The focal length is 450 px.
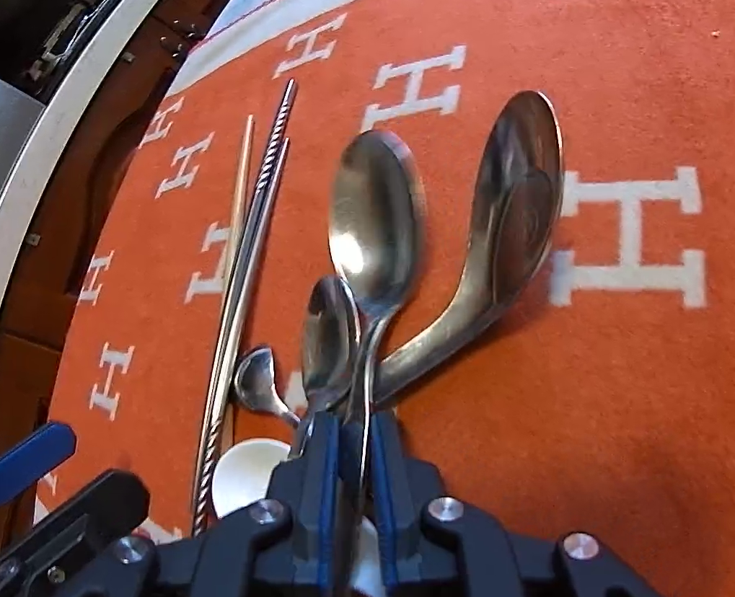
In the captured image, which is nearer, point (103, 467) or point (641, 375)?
point (641, 375)

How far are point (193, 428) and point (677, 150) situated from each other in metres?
0.211

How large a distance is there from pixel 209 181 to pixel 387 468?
0.208 m

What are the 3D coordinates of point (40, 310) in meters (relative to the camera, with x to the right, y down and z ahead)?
(-0.318, 0.010, 0.344)

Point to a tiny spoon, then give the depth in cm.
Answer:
[257, 379], 15.8 cm

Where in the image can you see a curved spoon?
(516, 194)

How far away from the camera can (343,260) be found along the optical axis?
5.63 inches

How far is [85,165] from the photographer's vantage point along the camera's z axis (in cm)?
37.5

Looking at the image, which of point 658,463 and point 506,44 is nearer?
point 658,463

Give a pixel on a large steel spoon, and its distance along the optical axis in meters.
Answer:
(376, 215), 0.140 meters

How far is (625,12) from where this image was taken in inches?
5.11

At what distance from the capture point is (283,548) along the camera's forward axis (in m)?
0.074

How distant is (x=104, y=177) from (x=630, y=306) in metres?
0.479

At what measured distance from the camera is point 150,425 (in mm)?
195

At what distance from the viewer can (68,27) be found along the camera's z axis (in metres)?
0.517

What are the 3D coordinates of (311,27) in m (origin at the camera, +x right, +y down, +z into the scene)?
(-0.036, -0.181, 0.252)

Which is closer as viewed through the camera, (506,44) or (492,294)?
(492,294)

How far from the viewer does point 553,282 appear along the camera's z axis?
0.383 feet

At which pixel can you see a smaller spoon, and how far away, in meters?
[329,338], 0.140 meters

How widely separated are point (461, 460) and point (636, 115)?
12.2 cm

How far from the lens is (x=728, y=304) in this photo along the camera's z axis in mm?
86
